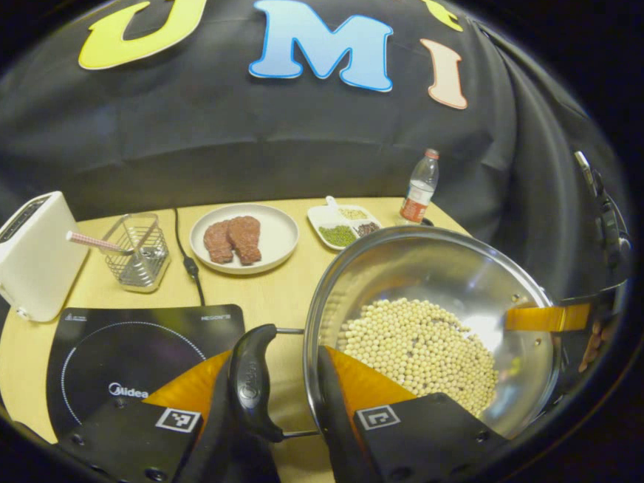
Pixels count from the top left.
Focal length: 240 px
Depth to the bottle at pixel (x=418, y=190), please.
519mm.
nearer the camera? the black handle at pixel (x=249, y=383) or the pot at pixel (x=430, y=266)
The black handle.
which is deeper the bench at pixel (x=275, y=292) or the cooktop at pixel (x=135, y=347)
The bench.
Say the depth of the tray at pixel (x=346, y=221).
553mm.
